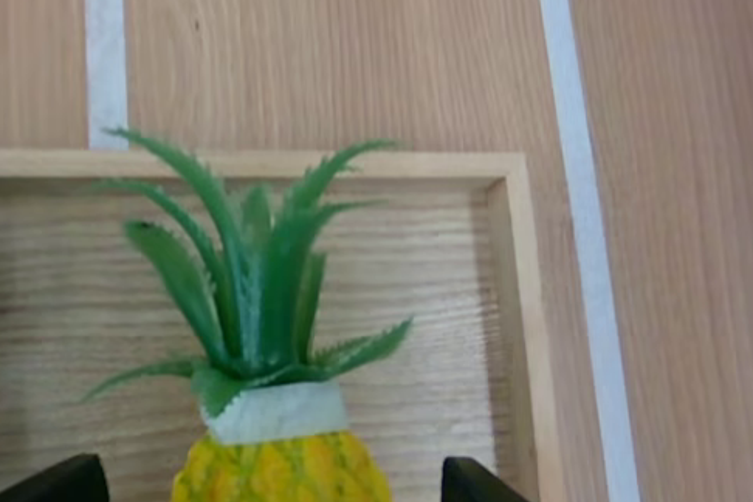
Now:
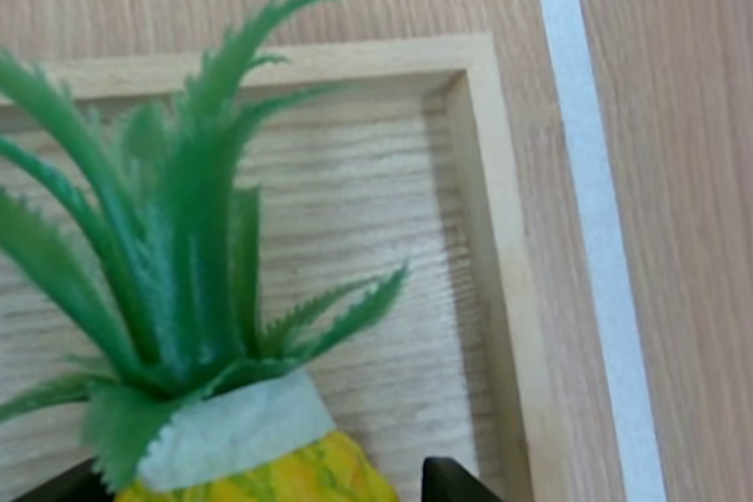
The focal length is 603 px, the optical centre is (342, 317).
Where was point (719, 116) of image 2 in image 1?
[691, 223]
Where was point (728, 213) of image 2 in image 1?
[697, 296]
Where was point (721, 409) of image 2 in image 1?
[688, 449]
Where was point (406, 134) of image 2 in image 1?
[457, 218]
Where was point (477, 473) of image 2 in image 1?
[498, 475]
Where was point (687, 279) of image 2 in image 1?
[663, 344]
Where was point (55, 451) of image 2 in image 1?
[184, 428]
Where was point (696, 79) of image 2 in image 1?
[674, 194]
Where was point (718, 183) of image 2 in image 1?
[689, 273]
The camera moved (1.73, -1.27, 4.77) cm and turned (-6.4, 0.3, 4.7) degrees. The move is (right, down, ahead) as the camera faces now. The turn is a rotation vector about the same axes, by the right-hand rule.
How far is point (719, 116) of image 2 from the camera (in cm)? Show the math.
Same point in image 1: (691, 223)
Lens distortion: small
Without the rotation = (691, 223) rotated by (6.4, -0.3, -4.7) degrees = (684, 124)
Shift in x = 684 - 719 = -35 px
Pixels from centre = 684 - 342 = 342 px
Depth = (focal length × move right - pixels from centre × move ahead) / shift = (603 × 1.73 - 342 × 4.77) / (-35) = (1043.19 - 1631.34) / (-35) = -588.15 / (-35) = 16.8 cm
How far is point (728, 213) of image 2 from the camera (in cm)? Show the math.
Same point in image 1: (697, 296)
Lens distortion: small
Without the rotation = (697, 296) rotated by (6.4, -0.3, -4.7) degrees = (692, 199)
Shift in x = 692 - 728 = -36 px
Pixels from centre = 692 - 342 = 350 px
Depth = (focal length × move right - pixels from centre × move ahead) / shift = (603 × 1.73 - 350 × 4.77) / (-36) = (1043.19 - 1669.5) / (-36) = -626.31 / (-36) = 17.4 cm
